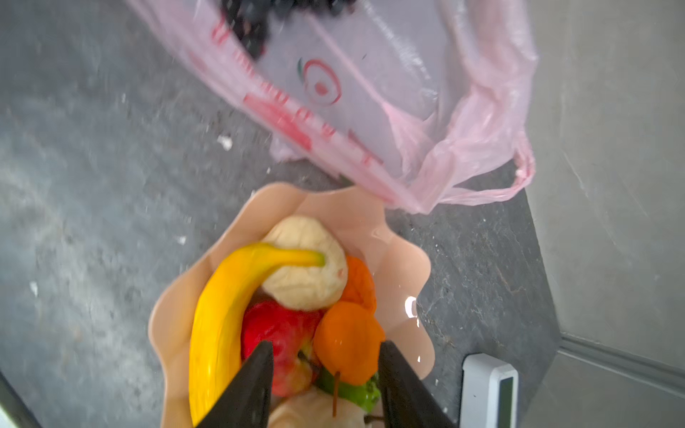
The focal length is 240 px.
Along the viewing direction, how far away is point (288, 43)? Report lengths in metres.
Approximately 0.26 metres
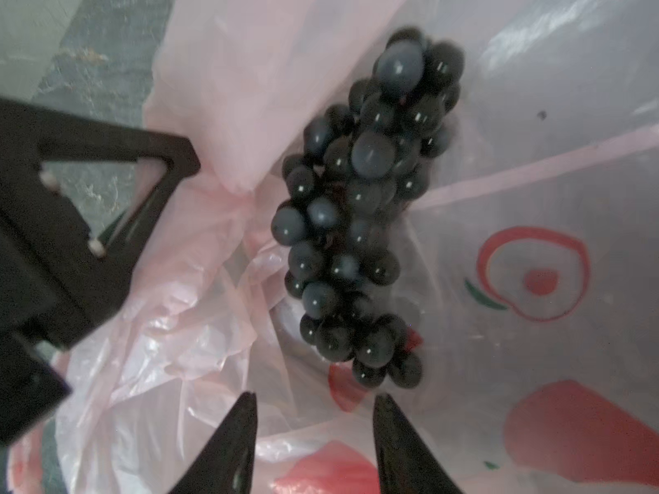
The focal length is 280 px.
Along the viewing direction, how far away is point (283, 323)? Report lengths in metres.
Approximately 0.17 metres
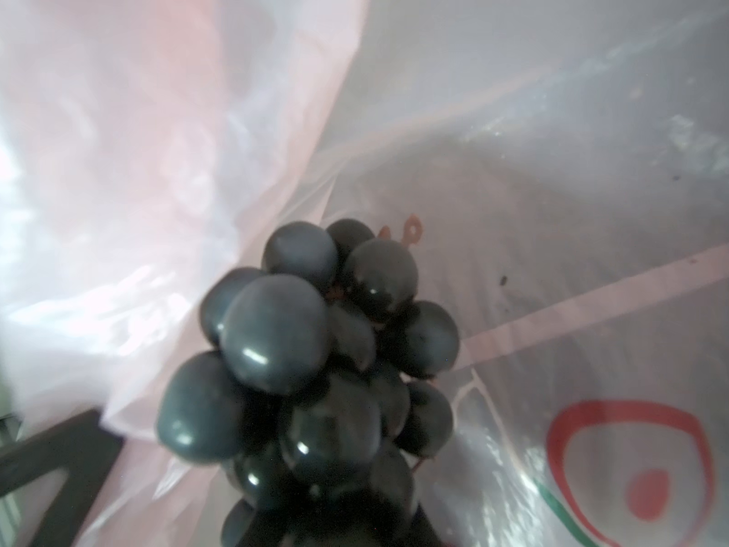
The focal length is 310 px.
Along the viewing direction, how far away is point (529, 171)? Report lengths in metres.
Approximately 0.13 metres
